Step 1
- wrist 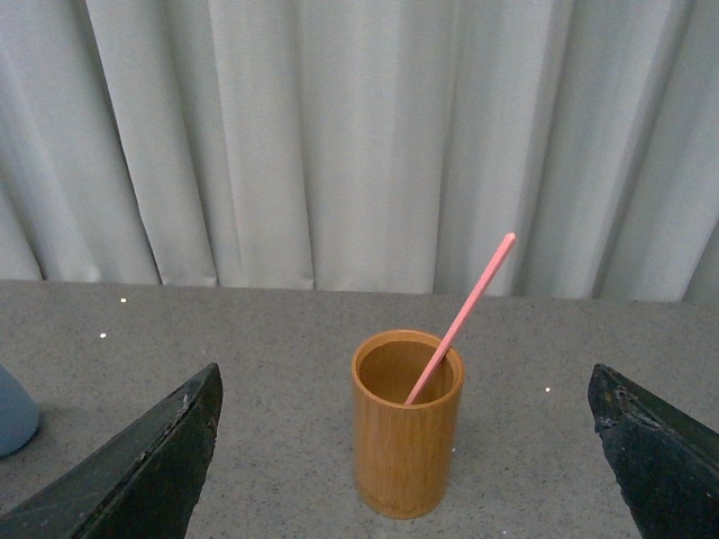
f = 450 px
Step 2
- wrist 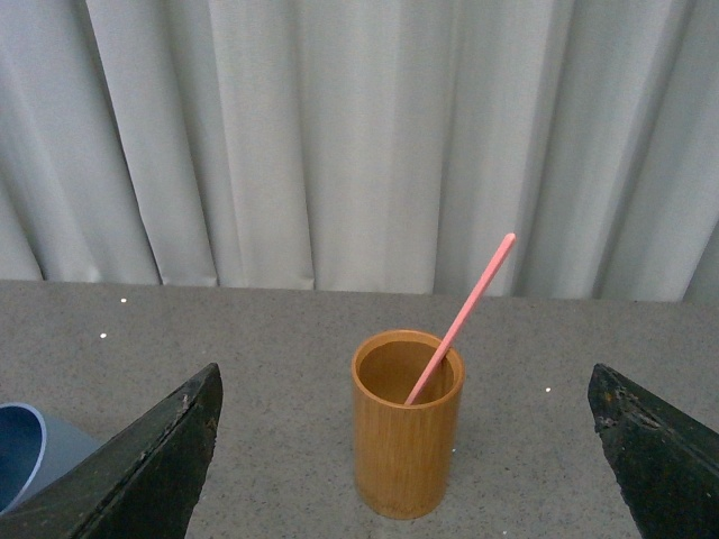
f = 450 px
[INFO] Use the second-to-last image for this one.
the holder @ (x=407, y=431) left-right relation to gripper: Right
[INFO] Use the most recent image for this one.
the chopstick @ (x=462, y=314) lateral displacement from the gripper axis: Right: 6.5 centimeters
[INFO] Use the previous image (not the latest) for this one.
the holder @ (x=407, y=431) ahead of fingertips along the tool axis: 13.2 centimeters
